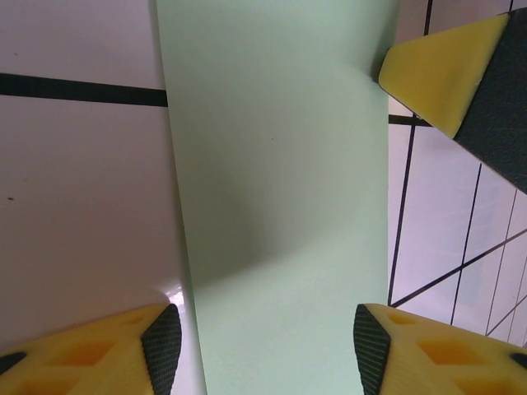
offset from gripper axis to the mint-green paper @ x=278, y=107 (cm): right 0.4, up 5.3
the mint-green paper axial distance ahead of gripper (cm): 3.6
